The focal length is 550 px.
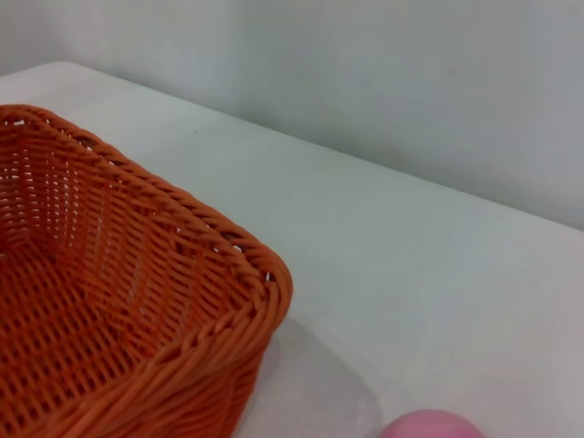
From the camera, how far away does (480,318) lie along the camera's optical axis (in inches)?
11.55

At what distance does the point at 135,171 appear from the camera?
0.28 metres

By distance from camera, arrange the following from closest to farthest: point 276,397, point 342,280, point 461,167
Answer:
point 276,397 < point 342,280 < point 461,167

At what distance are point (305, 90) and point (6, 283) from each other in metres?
0.28

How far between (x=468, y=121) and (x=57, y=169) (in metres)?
0.27

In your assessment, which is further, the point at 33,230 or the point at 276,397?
the point at 33,230

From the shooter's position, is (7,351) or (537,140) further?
(537,140)

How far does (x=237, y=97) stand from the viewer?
1.793 ft

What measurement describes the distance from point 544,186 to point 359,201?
0.12 m

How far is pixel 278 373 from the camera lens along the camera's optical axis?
0.27m

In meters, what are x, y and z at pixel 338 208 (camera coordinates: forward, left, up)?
(0.394, -0.029, 0.008)

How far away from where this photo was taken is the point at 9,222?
0.35 meters

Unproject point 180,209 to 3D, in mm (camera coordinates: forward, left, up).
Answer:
(243, 52, 5)

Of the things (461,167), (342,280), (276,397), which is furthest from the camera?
(461,167)

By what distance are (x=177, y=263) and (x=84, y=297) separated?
102mm

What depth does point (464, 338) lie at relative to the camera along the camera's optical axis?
0.925 ft

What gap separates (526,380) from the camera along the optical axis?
0.26 m

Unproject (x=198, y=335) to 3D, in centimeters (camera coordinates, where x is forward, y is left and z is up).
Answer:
(17.0, 3.1, -3.5)

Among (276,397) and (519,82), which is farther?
(519,82)

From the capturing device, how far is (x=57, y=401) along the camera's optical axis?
10.18 inches

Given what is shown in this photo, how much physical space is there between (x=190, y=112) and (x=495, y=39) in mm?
319

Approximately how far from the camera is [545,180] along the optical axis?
0.38 meters

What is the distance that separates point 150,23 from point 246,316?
497 millimetres
